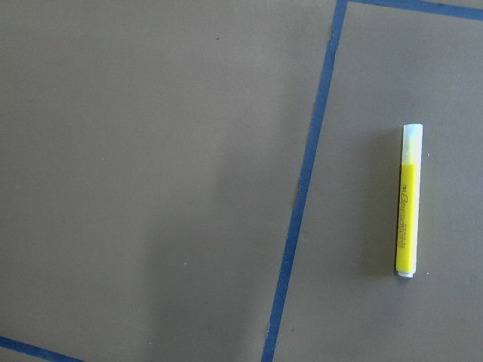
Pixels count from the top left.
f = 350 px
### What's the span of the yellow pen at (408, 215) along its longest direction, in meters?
Around 0.133 m

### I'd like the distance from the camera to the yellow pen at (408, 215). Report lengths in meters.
Around 0.304 m

